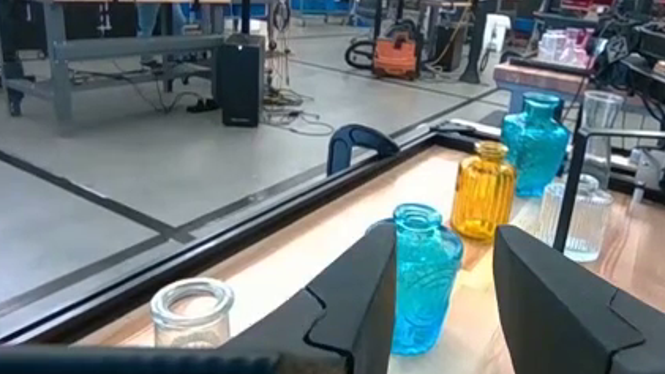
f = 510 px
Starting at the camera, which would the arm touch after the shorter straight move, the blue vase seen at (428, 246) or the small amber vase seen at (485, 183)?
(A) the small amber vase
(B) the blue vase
(B)
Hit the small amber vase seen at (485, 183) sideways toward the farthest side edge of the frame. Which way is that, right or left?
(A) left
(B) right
(A)
